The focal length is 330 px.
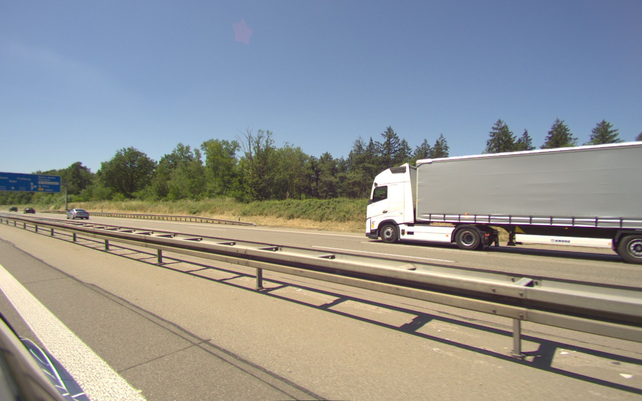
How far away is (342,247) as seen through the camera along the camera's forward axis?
536 inches

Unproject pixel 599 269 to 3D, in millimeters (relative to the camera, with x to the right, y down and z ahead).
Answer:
(7713, 1857, 9068)

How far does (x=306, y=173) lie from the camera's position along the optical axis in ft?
231

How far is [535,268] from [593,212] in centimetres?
464

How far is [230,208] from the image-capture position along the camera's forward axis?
44.1 meters

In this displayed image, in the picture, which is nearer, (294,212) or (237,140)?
(294,212)

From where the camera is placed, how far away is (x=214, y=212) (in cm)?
4514

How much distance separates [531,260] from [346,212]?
20.0 metres

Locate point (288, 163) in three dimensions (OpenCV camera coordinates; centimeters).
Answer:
(-588, -745, 7069)

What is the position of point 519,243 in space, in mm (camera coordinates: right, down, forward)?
(8115, 1725, 13300)

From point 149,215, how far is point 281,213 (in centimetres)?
3240

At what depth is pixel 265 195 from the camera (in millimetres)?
66555

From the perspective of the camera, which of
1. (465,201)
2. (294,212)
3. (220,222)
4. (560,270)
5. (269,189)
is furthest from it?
(269,189)

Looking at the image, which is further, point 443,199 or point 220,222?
point 220,222

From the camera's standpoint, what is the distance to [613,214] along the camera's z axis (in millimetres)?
11356

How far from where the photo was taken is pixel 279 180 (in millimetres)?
66487

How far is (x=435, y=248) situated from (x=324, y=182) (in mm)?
65326

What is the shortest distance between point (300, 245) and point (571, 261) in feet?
31.8

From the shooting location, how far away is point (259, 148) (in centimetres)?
6713

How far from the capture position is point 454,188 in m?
14.8

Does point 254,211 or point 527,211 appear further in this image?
point 254,211

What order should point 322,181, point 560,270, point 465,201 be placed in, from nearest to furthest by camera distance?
point 560,270 → point 465,201 → point 322,181

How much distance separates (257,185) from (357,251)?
56.5 m
